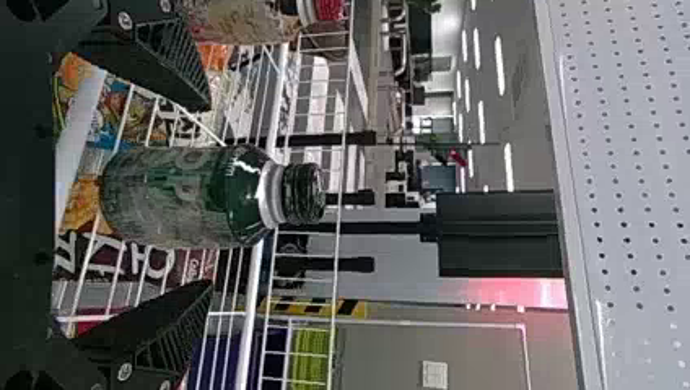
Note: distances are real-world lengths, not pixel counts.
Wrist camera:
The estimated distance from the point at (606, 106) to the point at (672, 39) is 11.5 cm.
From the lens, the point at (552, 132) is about 40.3 cm away.
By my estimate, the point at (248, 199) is 19.8 cm from the camera.
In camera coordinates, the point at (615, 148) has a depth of 38.5 cm.
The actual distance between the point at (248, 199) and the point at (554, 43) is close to 43.5 cm.
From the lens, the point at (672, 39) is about 41.0 cm away.
